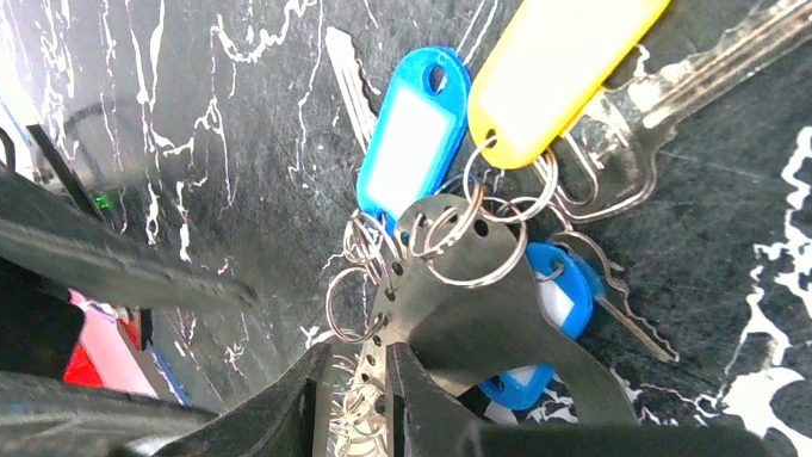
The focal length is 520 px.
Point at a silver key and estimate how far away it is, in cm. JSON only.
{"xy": [570, 239], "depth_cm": 10.4}
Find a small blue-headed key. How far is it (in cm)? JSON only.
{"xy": [422, 113], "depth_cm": 11.6}
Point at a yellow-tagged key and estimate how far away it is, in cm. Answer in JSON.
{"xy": [566, 41], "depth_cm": 8.8}
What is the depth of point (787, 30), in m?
0.070
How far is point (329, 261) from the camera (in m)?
0.171
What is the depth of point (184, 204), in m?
0.243
